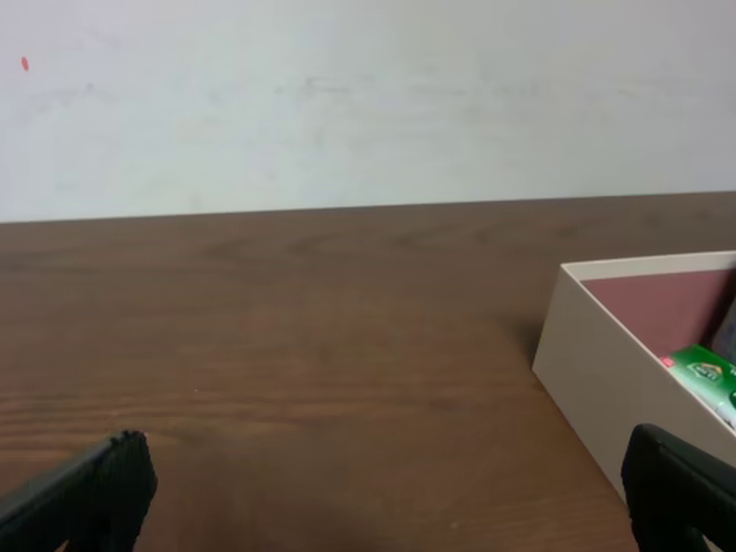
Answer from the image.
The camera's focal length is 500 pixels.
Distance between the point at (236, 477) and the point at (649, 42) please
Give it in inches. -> 24.4 in
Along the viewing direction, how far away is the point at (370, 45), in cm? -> 51.3 cm
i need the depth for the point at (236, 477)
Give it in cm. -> 28.7 cm
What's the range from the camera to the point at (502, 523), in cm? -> 26.8 cm
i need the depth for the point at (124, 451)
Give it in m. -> 0.086 m
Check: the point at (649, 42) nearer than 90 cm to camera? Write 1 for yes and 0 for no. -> 1
